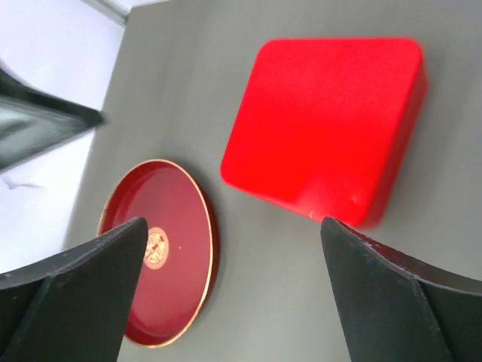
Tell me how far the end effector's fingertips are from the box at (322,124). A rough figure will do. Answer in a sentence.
The box at (322,124) is located 19 centimeters from the end effector's fingertips.

